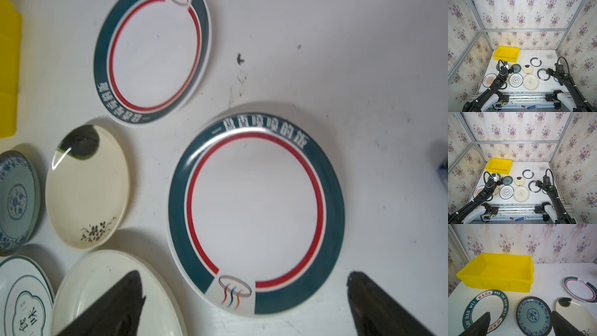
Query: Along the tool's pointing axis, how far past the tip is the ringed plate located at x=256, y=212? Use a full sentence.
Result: Depth-wise, along the approach, the ringed plate located at x=256, y=212 lies in front of the fingers by 11.8 centimetres.
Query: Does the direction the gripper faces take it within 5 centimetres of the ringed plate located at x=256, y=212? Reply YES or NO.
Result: NO.
